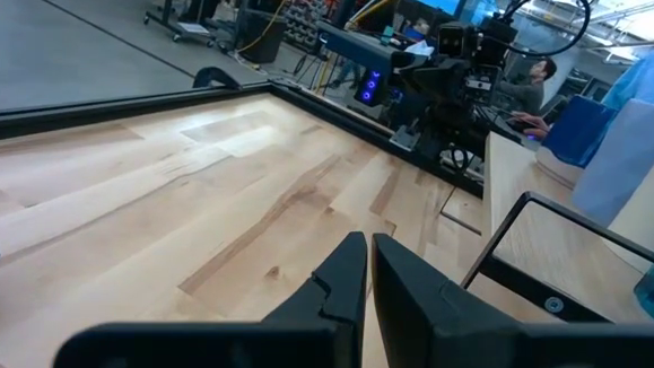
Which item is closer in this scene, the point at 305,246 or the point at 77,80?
the point at 305,246

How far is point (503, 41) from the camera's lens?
0.487 meters

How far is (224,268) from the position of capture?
26.3 centimetres

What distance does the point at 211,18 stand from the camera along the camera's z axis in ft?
11.154

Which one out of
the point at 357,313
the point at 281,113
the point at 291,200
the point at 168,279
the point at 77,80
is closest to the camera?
the point at 357,313

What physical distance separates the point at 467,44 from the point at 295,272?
409 mm

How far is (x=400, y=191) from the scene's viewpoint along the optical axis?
0.453 metres

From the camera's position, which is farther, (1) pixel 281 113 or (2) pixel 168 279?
(1) pixel 281 113

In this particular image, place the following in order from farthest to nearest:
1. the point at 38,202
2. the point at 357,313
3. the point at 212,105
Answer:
the point at 212,105
the point at 38,202
the point at 357,313

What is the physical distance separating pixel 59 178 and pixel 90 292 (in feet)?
0.411

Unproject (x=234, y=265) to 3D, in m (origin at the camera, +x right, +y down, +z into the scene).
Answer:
(-0.067, 0.060, 0.269)

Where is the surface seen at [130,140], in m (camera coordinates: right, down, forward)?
(-0.199, -0.044, 0.374)

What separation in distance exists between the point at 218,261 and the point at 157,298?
5.0cm

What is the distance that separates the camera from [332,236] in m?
0.340

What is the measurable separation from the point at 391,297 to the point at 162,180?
305 millimetres

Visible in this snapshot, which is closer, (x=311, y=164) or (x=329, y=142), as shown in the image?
(x=311, y=164)

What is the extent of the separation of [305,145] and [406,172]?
14.6 centimetres

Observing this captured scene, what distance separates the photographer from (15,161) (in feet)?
0.987

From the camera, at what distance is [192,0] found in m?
3.370

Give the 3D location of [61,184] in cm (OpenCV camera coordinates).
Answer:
(-21.1, 0.0, 29.4)

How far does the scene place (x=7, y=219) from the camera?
9.92 inches

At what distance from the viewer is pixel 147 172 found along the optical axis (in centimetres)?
34.0

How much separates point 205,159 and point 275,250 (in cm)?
14.3
